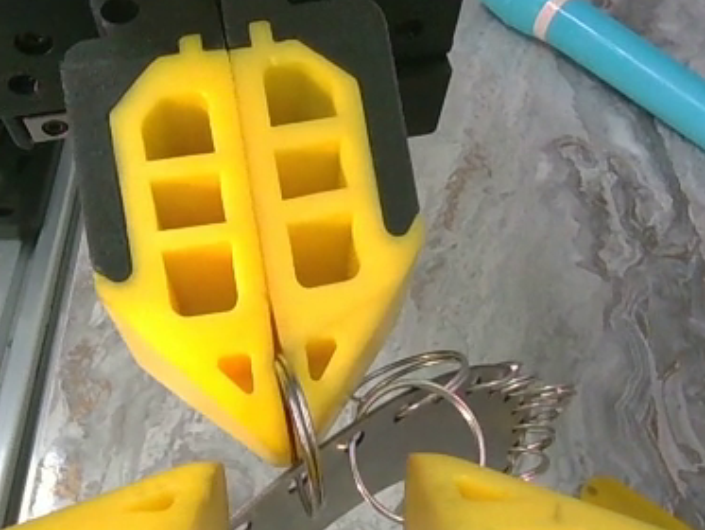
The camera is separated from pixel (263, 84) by 4.5 in.
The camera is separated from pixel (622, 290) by 14.8 in.
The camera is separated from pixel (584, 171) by 16.8 in.
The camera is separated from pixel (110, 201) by 4.3 in.
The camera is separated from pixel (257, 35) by 4.5 in.
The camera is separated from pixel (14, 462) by 11.7 in.
